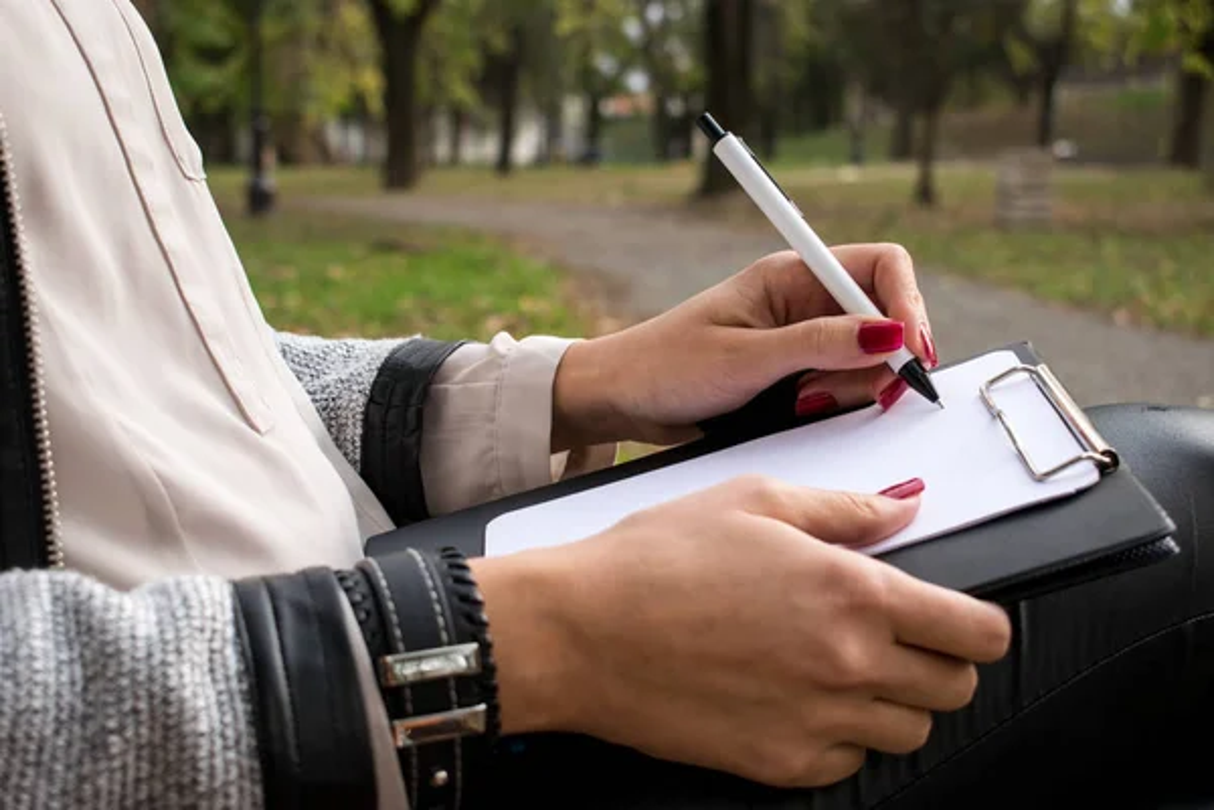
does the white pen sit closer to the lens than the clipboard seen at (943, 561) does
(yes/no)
No.

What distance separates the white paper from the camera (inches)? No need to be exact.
About 26 inches.

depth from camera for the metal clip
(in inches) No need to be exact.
About 26 inches.

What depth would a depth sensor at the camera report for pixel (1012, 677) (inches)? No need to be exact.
About 25 inches.

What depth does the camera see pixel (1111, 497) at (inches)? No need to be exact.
About 24 inches.

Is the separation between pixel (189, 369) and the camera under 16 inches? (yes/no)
No.

